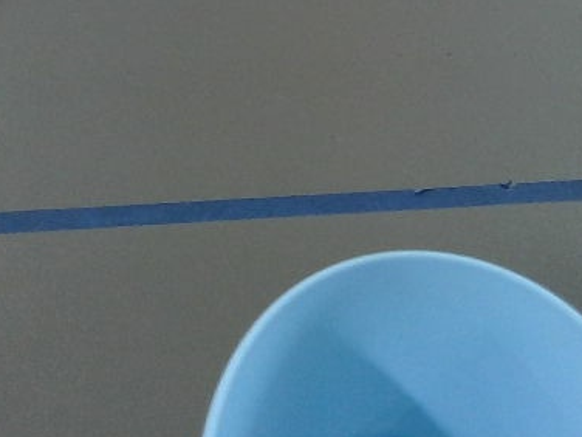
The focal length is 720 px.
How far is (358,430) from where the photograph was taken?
18.0cm

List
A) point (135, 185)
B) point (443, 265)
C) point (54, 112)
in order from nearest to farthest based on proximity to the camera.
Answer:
point (443, 265) < point (135, 185) < point (54, 112)

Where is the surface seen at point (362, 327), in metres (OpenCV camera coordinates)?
(0.017, 0.025, 0.166)

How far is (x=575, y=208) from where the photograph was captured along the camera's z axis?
0.801 ft

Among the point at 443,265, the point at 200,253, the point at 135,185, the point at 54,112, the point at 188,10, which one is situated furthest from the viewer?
the point at 188,10

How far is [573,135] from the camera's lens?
0.876 feet

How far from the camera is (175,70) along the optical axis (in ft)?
1.01

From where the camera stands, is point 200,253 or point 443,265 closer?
point 443,265

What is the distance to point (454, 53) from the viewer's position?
0.30m

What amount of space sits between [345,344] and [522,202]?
11.1cm

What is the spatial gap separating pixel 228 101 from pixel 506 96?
0.11 m

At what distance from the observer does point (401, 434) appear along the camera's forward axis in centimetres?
18.0

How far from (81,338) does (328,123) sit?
0.394 feet

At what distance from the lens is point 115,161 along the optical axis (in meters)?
0.28

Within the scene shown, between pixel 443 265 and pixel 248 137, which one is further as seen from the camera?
pixel 248 137

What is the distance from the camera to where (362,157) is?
268 millimetres

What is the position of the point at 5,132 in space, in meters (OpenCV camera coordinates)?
(-0.111, -0.034, 0.290)

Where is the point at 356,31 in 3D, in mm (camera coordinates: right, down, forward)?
(29, -84, 318)

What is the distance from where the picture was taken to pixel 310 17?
1.075 ft

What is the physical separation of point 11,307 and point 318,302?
0.396 ft

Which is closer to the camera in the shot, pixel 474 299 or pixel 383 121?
pixel 474 299

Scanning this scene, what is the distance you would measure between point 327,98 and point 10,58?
141 mm
